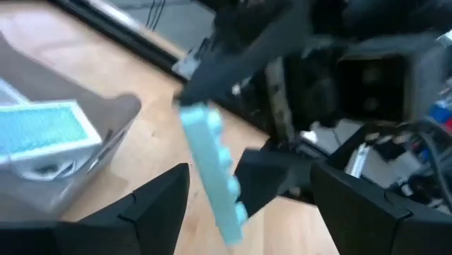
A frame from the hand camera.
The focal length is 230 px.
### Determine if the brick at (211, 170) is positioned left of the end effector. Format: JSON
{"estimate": true}

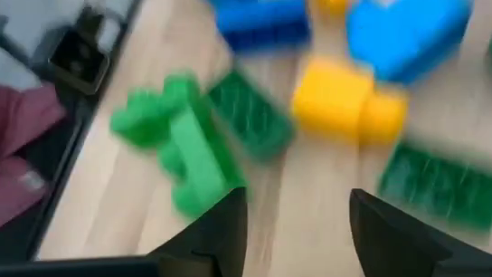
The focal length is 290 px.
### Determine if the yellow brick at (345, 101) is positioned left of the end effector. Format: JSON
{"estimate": false}

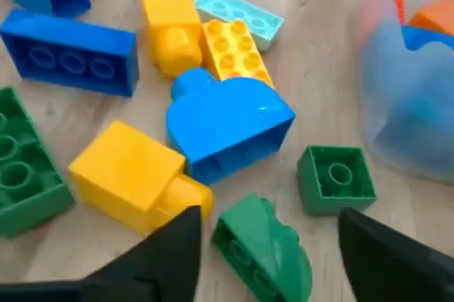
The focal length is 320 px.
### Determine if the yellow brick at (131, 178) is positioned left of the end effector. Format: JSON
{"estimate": true}

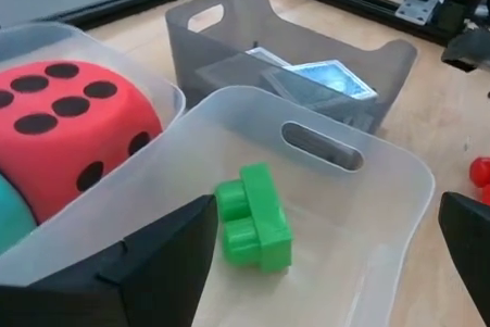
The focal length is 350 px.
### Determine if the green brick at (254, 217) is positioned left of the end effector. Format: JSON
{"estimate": true}

